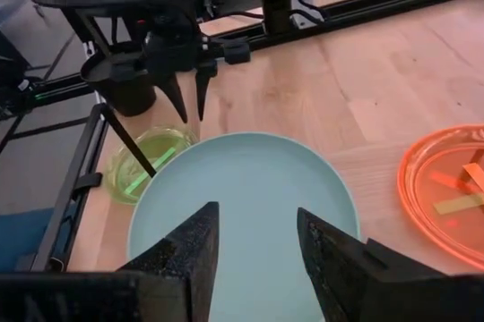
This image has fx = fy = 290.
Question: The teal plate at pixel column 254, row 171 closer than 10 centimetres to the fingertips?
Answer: nope

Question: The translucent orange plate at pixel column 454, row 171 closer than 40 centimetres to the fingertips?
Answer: yep

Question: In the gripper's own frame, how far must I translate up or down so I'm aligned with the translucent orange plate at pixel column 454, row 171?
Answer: down 5.0 centimetres

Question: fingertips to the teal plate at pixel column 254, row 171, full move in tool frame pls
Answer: right 1.5 centimetres; down 5.5 centimetres; forward 17.2 centimetres

